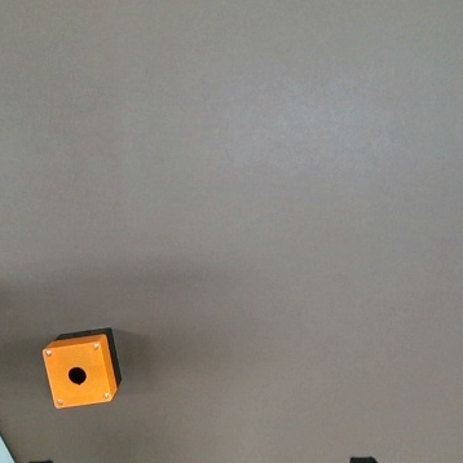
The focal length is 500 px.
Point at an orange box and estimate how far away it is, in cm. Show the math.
Pixel: (82, 358)
Edges: (47, 374), (117, 363)
Size in pixels = sqrt((117 - 47)**2 + (374 - 363)**2) = 71 px
Real size ~ 8.5 cm
Depth = focal length * real size / size in pixels = 500 * 8.5 / 71 = 59.9 cm
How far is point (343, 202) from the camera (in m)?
0.633
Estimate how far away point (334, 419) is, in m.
0.695
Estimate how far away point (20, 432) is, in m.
0.695
